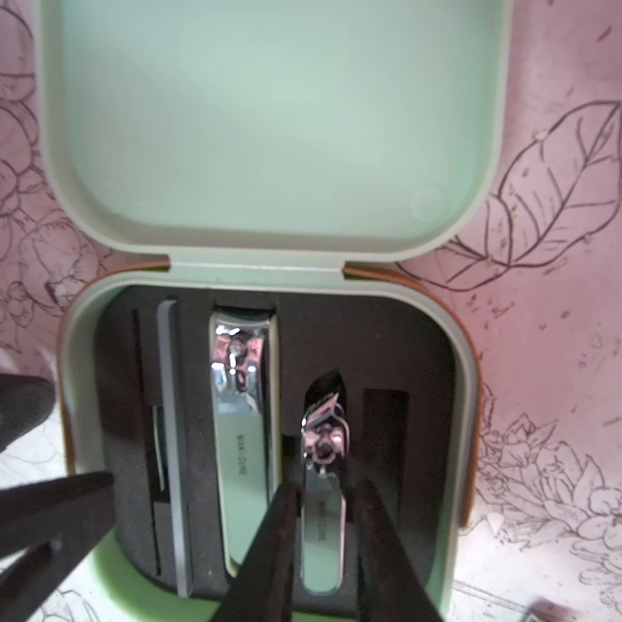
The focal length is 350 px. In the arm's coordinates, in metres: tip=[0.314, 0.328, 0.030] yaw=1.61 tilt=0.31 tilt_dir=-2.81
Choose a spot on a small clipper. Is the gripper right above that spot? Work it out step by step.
Small clipper: pixel (322, 517)
Going straight down, the gripper lands at: (328, 489)
Error right in the image ≈ -0.002 m
Error up in the image ≈ -0.010 m
Image right, in the arm's axes = (cos(yaw), sin(yaw)) = (cos(1.61), sin(1.61)) = (-0.039, 0.999)
Image up, in the arm's axes = (-sin(yaw), cos(yaw)) = (-0.999, -0.039)
Move = error right * image right + error up * image up = -0.002 * (-0.039, 0.999) + (-0.010) * (-0.999, -0.039) = (0.010, -0.002) m
Target = tip + move = (0.314, 0.328) + (0.010, -0.002) = (0.324, 0.326) m
Distance to move = sqrt(0.010^2 + (-0.002)^2) = 0.010 m
Lined up (within 0.02 m)? 0.010 < 0.02, so yes
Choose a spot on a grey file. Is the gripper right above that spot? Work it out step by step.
Grey file: pixel (173, 431)
Going straight down, the gripper lands at: (328, 489)
Error right in the image ≈ -0.044 m
Error up in the image ≈ 0.016 m
Image right, in the arm's axes = (cos(yaw), sin(yaw)) = (cos(1.61), sin(1.61)) = (-0.039, 0.999)
Image up, in the arm's axes = (-sin(yaw), cos(yaw)) = (-0.999, -0.039)
Move = error right * image right + error up * image up = -0.044 * (-0.039, 0.999) + 0.016 * (-0.999, -0.039) = (-0.014, -0.045) m
Target = tip + move = (0.314, 0.328) + (-0.014, -0.045) = (0.300, 0.283) m
Distance to move = sqrt((-0.014)^2 + (-0.045)^2) = 0.047 m
Lined up (within 0.02 m)? 0.047 >= 0.02, so no
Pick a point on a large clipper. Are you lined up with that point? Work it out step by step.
Large clipper: pixel (241, 431)
Going straight down, the gripper lands at: (328, 489)
Error right in the image ≈ -0.024 m
Error up in the image ≈ 0.017 m
Image right, in the arm's axes = (cos(yaw), sin(yaw)) = (cos(1.61), sin(1.61)) = (-0.039, 0.999)
Image up, in the arm's axes = (-sin(yaw), cos(yaw)) = (-0.999, -0.039)
Move = error right * image right + error up * image up = -0.024 * (-0.039, 0.999) + 0.017 * (-0.999, -0.039) = (-0.016, -0.025) m
Target = tip + move = (0.314, 0.328) + (-0.016, -0.025) = (0.298, 0.303) m
Distance to move = sqrt((-0.016)^2 + (-0.025)^2) = 0.030 m
Lined up (within 0.02 m)? 0.030 >= 0.02, so no
